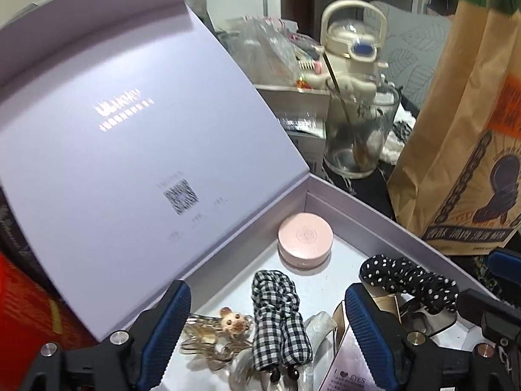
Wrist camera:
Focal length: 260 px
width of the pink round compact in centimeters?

4.8cm.

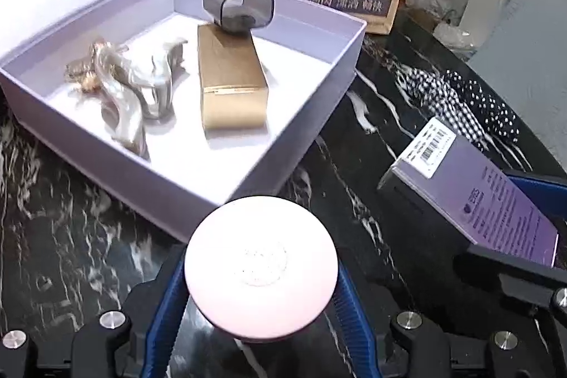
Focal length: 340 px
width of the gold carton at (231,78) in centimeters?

4.4cm.

